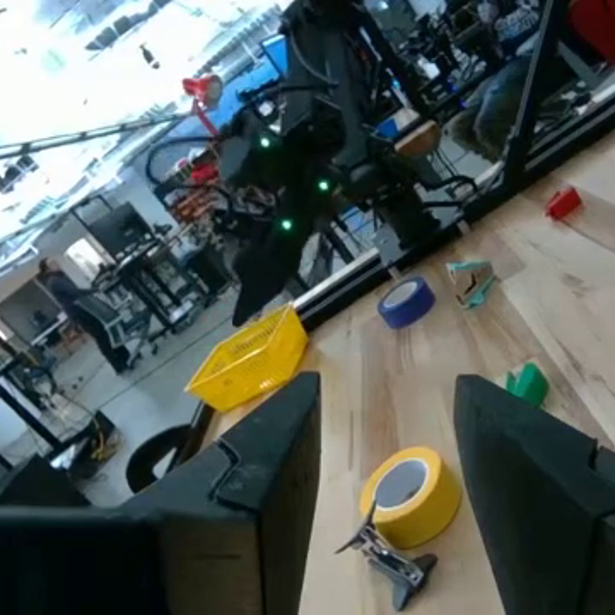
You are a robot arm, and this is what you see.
1. Test: the yellow tape roll width greater than 130 millimetres? Return a boolean.
False
